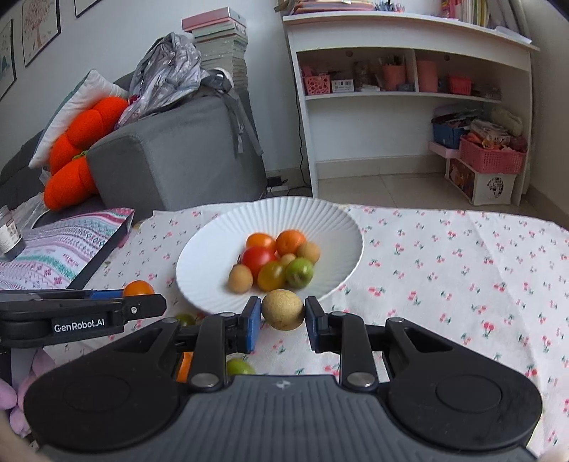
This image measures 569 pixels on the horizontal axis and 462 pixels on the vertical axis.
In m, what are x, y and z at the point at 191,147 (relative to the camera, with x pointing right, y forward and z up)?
(-0.216, 0.576, 0.223)

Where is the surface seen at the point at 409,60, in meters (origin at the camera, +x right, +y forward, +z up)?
(0.526, 0.811, 0.752)

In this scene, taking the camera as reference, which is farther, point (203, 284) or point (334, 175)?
point (334, 175)

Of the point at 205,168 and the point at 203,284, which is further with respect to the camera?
the point at 205,168

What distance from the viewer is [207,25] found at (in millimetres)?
707

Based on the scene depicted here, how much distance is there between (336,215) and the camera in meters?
0.32

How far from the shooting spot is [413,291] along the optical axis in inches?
9.86

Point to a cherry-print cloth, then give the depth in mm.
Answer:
(445, 270), 262 mm

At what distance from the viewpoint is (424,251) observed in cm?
29.4

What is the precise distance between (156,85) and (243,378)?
78.0 centimetres

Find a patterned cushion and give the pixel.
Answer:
[53,245]

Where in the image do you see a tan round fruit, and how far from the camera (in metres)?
(283, 309), 0.132 metres

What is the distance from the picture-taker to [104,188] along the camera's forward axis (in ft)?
1.58

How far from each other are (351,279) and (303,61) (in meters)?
1.03

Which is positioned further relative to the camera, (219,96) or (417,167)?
(417,167)

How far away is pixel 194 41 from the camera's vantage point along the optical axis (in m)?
0.76

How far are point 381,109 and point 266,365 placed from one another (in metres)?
1.25

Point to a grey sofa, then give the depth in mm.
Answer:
(178, 153), 527 mm

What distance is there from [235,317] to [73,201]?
0.70 meters

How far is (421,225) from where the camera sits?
0.33 m

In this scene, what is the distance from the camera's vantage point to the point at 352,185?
1.22m
